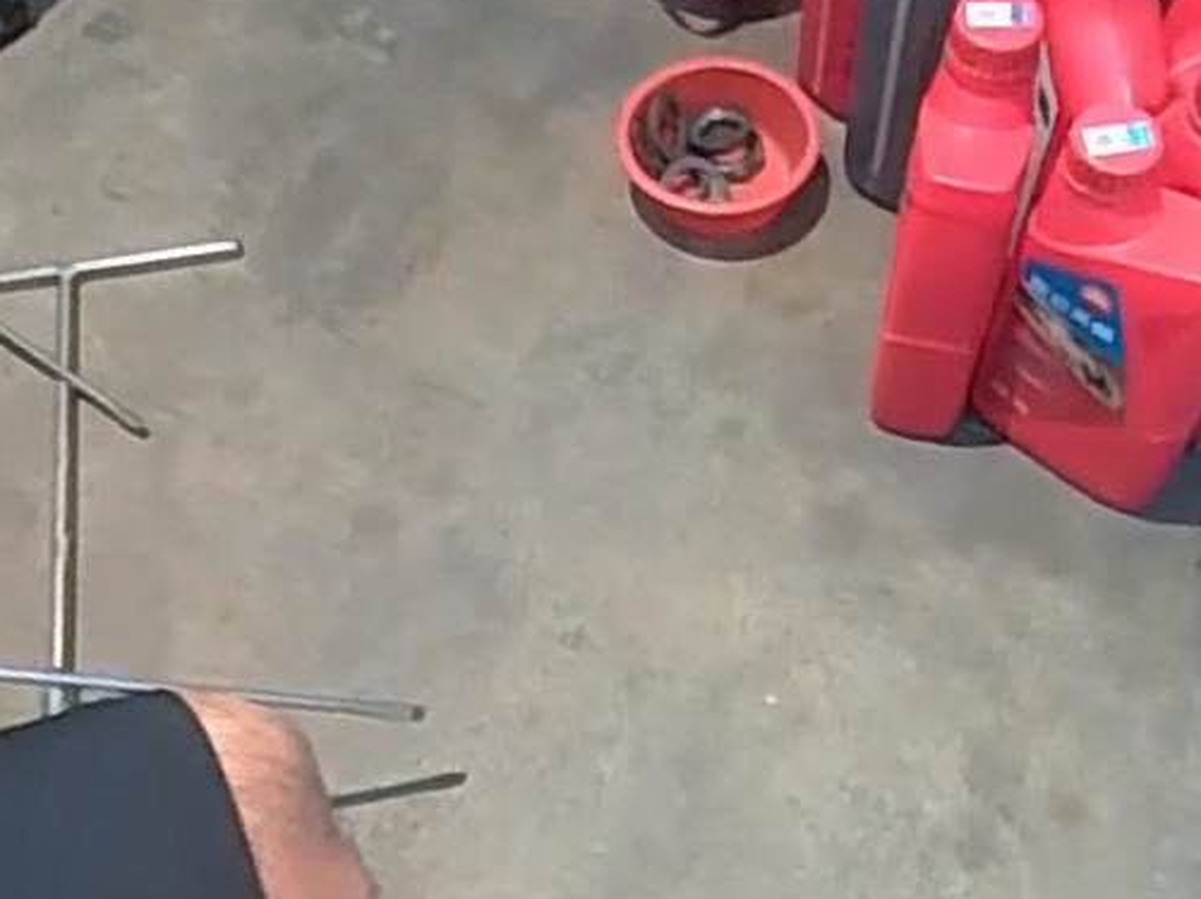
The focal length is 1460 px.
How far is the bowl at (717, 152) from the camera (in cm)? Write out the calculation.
Edges: (614, 148), (822, 148)
True size ≈ 12.5 cm
Size in the image = 822 - 614 = 208 px
Depth = focal length × true size / size in the image = 1460 × 12.5 / 208 = 87.7 cm
